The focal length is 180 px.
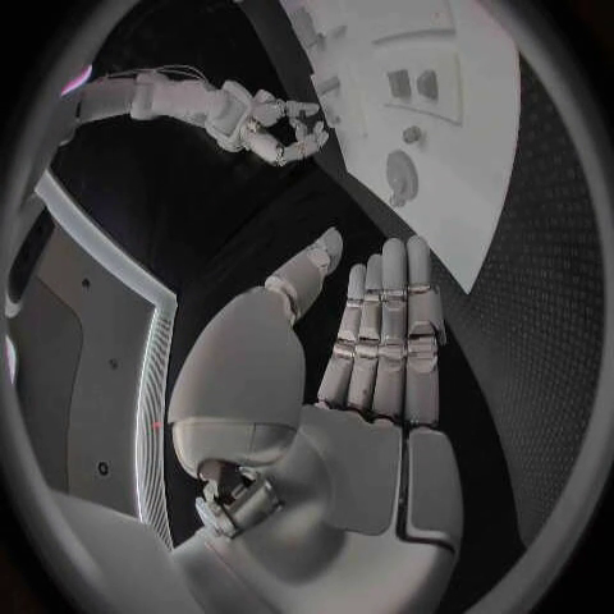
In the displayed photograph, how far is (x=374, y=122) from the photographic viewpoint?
192 millimetres

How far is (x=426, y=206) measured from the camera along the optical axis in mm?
193

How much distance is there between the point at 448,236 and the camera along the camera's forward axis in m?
0.175

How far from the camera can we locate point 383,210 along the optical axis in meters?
0.354

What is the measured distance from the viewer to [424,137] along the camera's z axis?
0.129 meters

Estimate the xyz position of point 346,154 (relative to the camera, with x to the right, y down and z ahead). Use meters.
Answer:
(0.094, -0.310, 0.365)

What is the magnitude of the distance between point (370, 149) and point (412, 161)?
113 mm

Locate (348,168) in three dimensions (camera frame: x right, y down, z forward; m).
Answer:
(0.109, -0.306, 0.409)

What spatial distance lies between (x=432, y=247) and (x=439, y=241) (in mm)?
26

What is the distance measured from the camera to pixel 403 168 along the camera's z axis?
7.18 inches

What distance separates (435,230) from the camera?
0.649 ft

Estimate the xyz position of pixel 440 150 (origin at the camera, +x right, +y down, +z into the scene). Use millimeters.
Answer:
(137, -131, 118)

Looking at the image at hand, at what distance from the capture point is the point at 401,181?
0.197 meters

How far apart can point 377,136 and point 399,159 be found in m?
0.062

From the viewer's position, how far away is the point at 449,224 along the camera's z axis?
0.162 m
